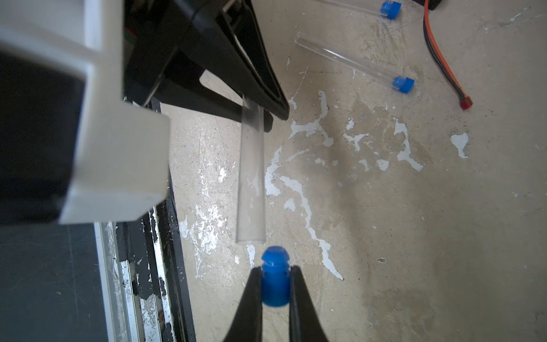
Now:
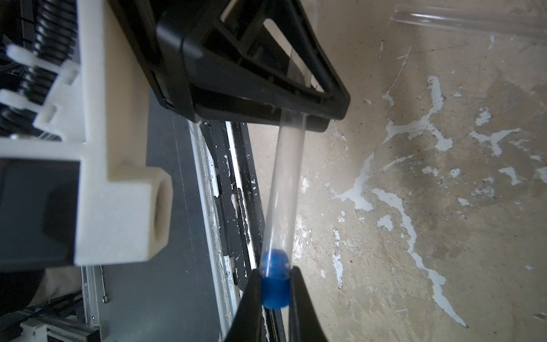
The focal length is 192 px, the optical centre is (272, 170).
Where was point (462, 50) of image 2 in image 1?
[338, 75]
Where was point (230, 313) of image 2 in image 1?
[126, 331]
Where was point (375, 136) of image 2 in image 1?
[283, 132]
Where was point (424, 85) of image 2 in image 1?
[316, 96]
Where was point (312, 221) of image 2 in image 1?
[228, 209]
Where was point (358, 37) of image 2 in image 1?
[271, 50]
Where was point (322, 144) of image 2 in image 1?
[239, 136]
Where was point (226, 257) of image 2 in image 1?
[124, 263]
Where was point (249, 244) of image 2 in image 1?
[157, 242]
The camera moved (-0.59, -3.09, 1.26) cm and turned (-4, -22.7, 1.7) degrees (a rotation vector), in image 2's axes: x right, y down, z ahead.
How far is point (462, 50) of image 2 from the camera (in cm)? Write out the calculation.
In image 1: (338, 75)
Lens distortion: small, but non-square pixels can throw off triangulation
Depth by eye ≈ 18.2 cm
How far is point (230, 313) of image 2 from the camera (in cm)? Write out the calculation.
In image 1: (126, 331)
Lens distortion: small, but non-square pixels can throw off triangulation
Depth by eye ≈ 30.3 cm
